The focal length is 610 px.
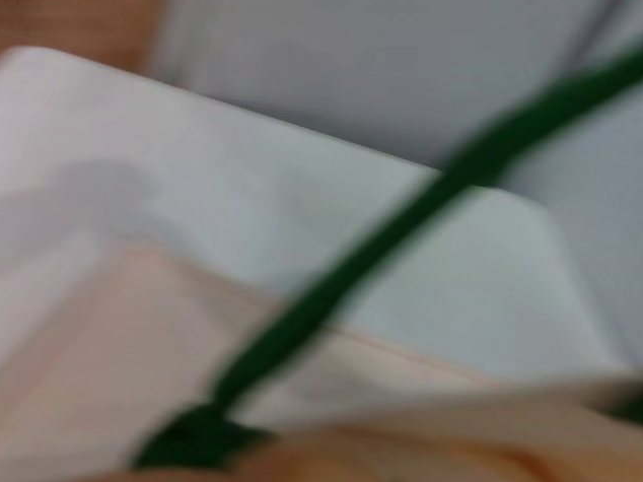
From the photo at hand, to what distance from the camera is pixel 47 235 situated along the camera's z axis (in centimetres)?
36.8

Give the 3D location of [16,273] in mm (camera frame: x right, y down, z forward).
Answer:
(-169, 18, 345)

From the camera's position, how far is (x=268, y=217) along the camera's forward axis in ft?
1.50

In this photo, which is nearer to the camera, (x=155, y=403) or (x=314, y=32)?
(x=155, y=403)

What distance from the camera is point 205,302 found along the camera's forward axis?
37.1 centimetres

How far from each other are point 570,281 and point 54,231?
1.362 feet

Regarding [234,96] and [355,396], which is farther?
[234,96]

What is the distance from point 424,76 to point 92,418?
47.2cm

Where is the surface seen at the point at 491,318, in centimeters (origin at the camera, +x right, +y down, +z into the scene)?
(12.6, 5.7, 45.7)

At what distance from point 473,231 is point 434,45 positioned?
0.652ft

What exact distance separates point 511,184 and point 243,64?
0.32m

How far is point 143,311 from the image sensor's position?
35.3 cm

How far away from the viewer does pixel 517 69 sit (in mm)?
634

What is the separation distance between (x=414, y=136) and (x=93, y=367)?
45.5 centimetres

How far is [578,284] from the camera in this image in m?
0.54

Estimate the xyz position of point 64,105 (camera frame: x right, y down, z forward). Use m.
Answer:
(-0.193, -0.102, 0.467)

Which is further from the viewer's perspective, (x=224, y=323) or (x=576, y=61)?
(x=576, y=61)

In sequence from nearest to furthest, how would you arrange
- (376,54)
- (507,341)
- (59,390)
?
(59,390), (507,341), (376,54)

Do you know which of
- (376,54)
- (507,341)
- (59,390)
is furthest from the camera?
(376,54)

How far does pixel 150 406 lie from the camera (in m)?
0.31

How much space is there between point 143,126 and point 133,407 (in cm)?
25.7

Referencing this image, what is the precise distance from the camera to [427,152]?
68.8 centimetres

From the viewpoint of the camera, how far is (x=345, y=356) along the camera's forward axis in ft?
1.25
